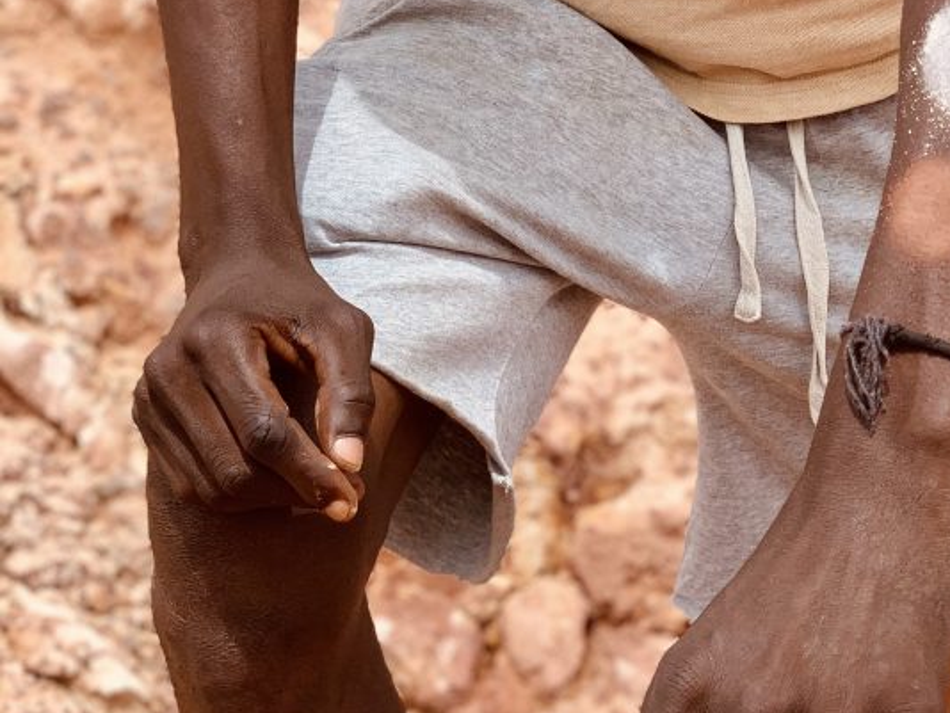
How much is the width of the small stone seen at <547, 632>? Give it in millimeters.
84 millimeters

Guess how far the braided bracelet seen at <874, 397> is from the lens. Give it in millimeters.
1085 millimeters

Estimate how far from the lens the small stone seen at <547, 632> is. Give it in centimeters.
198.8 centimeters

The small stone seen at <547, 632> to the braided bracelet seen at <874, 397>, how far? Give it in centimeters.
92.9 centimeters

